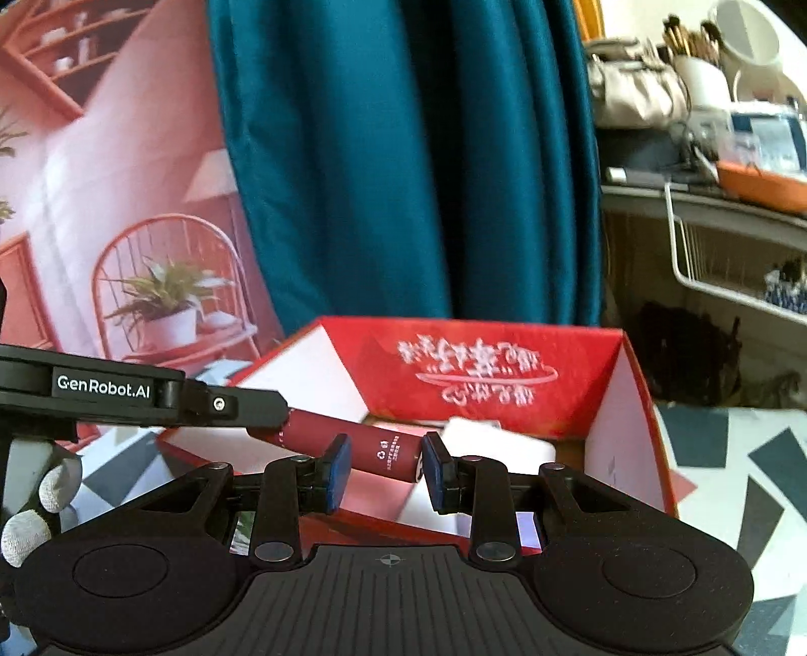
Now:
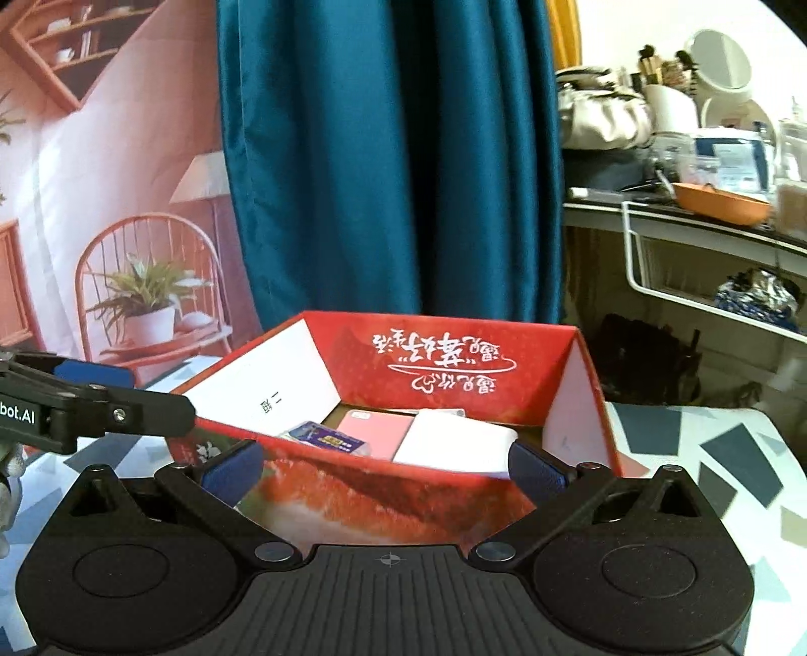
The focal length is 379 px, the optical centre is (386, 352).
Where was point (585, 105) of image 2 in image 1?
[616, 78]
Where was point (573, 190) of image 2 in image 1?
[610, 172]
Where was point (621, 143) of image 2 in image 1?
[657, 120]
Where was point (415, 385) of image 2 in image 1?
[446, 396]
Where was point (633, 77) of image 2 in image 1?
[659, 49]
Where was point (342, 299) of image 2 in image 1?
[365, 300]
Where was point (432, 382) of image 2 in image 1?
[465, 393]
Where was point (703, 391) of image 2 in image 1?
[743, 382]
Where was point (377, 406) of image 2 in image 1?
[406, 419]
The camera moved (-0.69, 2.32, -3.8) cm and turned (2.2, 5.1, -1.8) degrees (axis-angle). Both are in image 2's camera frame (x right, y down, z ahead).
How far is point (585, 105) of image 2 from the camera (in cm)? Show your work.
Same point in image 1: (616, 78)
Lens distortion: too large to triangulate
Depth ≈ 39.5 cm
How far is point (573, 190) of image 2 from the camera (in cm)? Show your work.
Same point in image 1: (610, 172)
Lens distortion: too large to triangulate
Depth ≈ 43.0 cm
